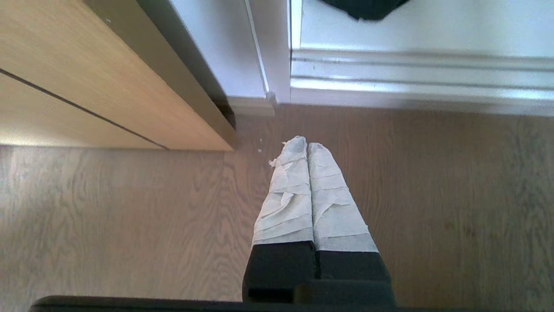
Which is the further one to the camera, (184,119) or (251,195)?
(251,195)

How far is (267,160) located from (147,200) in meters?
0.296

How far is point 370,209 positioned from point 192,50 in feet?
1.594

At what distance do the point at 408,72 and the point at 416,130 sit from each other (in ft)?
0.447

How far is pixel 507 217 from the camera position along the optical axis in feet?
2.030

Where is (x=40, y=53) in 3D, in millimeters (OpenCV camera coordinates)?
(-207, -93, 244)

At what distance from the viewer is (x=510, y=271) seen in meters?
0.599

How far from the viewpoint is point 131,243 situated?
64.2 cm

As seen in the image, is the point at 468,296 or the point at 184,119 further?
the point at 468,296

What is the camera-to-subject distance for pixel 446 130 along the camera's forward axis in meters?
0.659

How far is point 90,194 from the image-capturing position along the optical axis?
2.176ft

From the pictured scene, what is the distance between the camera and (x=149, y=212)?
0.651m

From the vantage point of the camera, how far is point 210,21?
371 millimetres

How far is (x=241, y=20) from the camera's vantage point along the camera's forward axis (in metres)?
0.372

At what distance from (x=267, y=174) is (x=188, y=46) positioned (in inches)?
12.93

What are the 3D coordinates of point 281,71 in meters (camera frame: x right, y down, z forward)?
(0.007, -0.166, 0.527)

